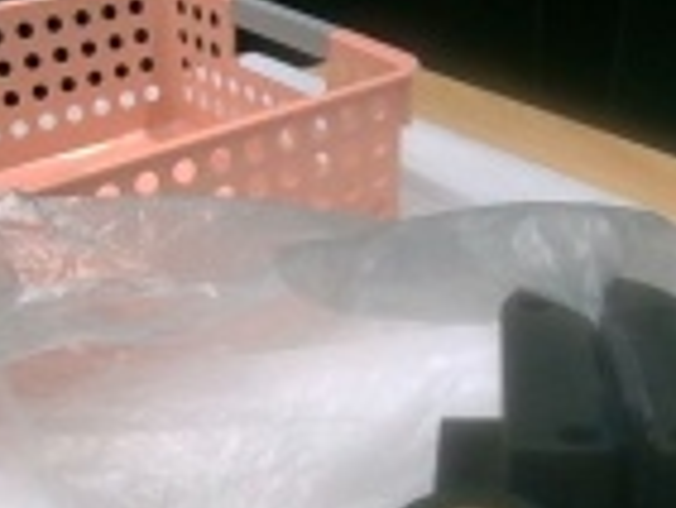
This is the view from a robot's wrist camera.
distance camera to the pink basket seen at (189, 98) (cm): 59.7
real distance the pink basket seen at (189, 98) to pixel (361, 165) (cm): 18.0
pixel (218, 26) z distance from camera (cm): 56.1
viewer distance to pixel (429, 98) (cm): 67.5
farther target (pixel (361, 165), pixel (21, 170)): pixel (21, 170)
pixel (299, 45) depth estimate (cm): 49.3
pixel (616, 496) depth (from camera) (cm): 8.0
pixel (189, 160) depth value (cm): 39.3
